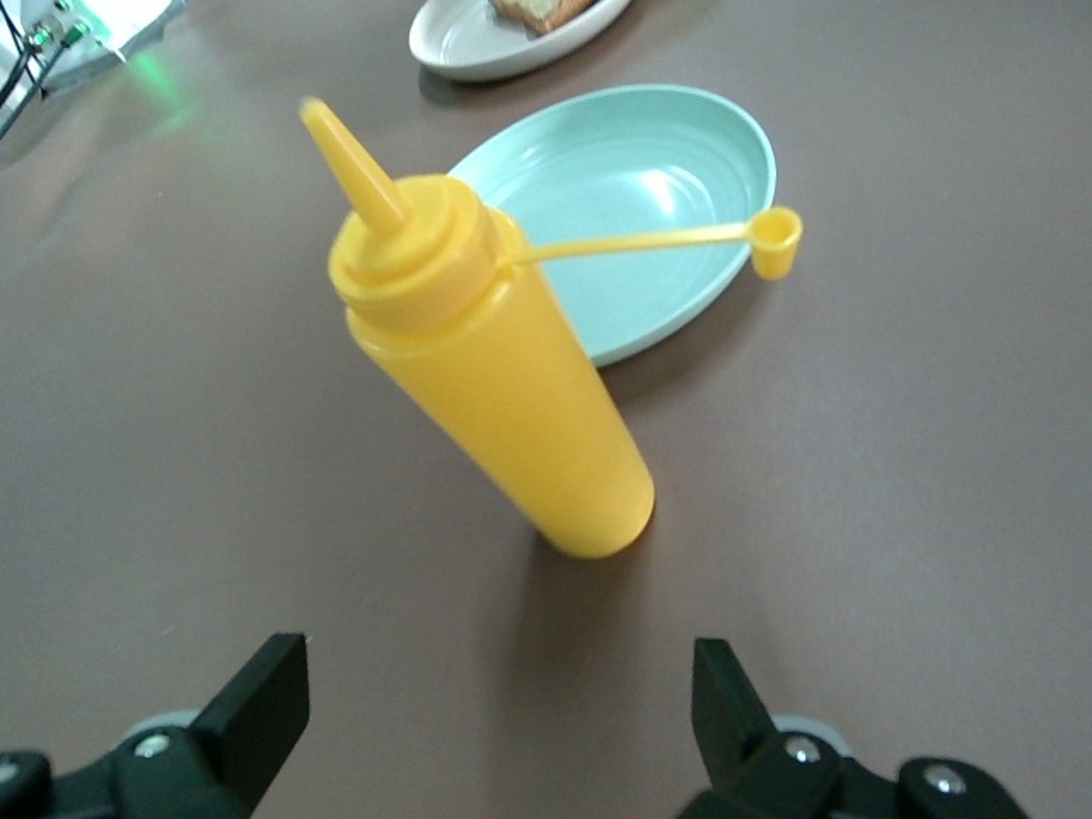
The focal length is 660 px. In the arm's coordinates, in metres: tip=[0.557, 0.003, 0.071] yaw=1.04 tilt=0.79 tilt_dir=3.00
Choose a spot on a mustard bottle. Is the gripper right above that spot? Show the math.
Mustard bottle: at (468, 328)
Where the gripper would land: (598, 707)
Error right in the picture ≈ 0.016 m (as if seen from straight overhead; perspective puts the point's pixel left of the landing spot)
Error up in the picture ≈ 0.054 m
Picture right, in the arm's axes = (cos(yaw), sin(yaw)) = (cos(1.04), sin(1.04)) = (0.506, 0.862)
Picture up, in the arm's axes = (-sin(yaw), cos(yaw)) = (-0.862, 0.506)
Move = error right · picture right + error up · picture up = 0.016 · (0.506, 0.862) + 0.054 · (-0.862, 0.506) = (-0.038, 0.041) m
Goal = tip + move = (0.557, 0.003) + (-0.038, 0.041) = (0.519, 0.044) m
Length of the move = √((-0.038)² + 0.041²) = 0.056 m
Lined up (within 0.02 m)? 0.056 ≥ 0.02, so no
